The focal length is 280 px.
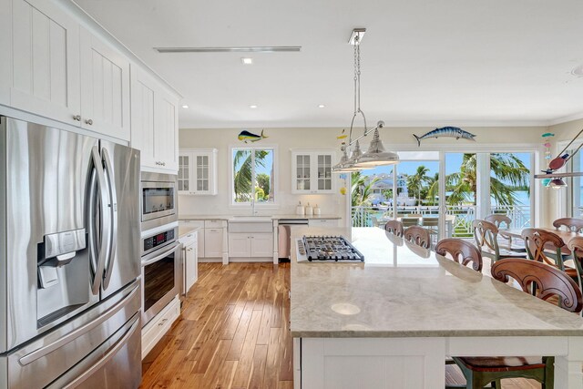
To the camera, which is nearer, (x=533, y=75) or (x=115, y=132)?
(x=115, y=132)

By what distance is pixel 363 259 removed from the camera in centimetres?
194

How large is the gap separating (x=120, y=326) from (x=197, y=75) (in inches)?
102

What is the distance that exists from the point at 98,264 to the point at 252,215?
4148 millimetres

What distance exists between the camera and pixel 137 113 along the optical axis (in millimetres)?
2307

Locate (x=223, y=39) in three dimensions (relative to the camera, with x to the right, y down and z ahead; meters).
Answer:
(-0.58, -1.33, 2.41)

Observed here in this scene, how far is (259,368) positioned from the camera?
7.09ft

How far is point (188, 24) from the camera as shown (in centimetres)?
218

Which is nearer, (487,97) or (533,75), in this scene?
(533,75)

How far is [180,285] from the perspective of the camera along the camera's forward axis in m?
3.11

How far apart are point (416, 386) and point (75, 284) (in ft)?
5.26

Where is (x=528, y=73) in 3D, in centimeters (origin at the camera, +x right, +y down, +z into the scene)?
(268, -137, 317)

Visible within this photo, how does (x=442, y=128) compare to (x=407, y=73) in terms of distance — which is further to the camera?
(x=442, y=128)

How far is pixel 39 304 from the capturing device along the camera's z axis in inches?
48.0

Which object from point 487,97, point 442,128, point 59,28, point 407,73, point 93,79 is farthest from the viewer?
point 442,128

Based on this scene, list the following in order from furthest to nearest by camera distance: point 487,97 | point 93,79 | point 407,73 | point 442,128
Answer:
point 442,128
point 487,97
point 407,73
point 93,79

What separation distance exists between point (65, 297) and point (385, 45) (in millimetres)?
2886

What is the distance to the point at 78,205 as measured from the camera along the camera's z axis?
140cm

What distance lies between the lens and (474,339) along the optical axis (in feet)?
3.47

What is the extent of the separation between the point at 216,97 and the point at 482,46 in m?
3.10

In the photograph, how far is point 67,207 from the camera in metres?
1.34

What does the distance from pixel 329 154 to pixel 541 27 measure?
11.4ft

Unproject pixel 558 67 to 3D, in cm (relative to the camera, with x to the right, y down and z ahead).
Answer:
(289, -137, 303)
